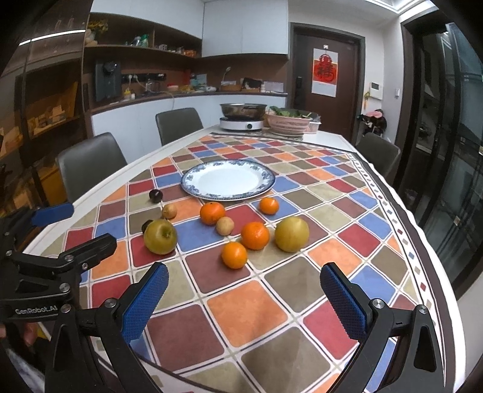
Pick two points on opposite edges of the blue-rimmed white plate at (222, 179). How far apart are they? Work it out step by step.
Real size ≈ 21.5 cm
Edges: (181, 180), (274, 180)
Size in the image = 274 - 181 = 93 px
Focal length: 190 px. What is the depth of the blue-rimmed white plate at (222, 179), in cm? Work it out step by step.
Distance from the camera = focal length * real size / size in the image = 190 * 21.5 / 93 = 43.9 cm
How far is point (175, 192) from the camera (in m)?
0.393
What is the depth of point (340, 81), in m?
1.772
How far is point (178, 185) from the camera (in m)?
0.420
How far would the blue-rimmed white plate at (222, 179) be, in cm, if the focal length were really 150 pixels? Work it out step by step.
Distance from the camera = focal length * real size / size in the image = 150 * 21.5 / 93 = 34.7 cm
